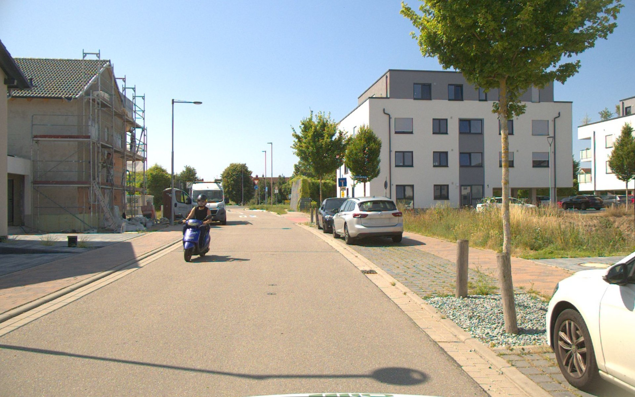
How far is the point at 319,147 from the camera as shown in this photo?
29851 mm

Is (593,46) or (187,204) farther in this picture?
(187,204)

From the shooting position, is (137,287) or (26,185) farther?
(26,185)

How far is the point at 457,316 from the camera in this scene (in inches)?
269

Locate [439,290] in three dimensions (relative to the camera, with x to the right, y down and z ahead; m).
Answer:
(1.91, 1.49, 8.75)

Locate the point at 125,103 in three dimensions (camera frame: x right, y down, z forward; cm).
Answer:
(-1122, -496, 3038)

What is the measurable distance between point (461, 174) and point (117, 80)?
30.5 meters

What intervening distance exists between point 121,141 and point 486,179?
31585 mm

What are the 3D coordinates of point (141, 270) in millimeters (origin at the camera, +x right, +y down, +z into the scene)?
(-3841, 1512, 11312)

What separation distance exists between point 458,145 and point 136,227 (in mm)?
31367

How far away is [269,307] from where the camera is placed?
298 inches

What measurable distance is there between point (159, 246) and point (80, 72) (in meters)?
15.8

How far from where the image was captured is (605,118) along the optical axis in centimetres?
6334

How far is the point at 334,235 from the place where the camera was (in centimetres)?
2130

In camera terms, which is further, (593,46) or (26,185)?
(26,185)

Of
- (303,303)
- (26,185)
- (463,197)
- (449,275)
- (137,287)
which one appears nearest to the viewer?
(303,303)

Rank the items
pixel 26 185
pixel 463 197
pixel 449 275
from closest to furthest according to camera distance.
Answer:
pixel 449 275 → pixel 26 185 → pixel 463 197

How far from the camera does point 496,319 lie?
21.1 ft

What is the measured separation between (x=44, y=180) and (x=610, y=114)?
198 ft

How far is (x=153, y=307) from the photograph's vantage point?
7580 mm

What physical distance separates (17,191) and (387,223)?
18.4 m

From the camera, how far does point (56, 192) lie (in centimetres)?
2526

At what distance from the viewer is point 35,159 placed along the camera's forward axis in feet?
82.5
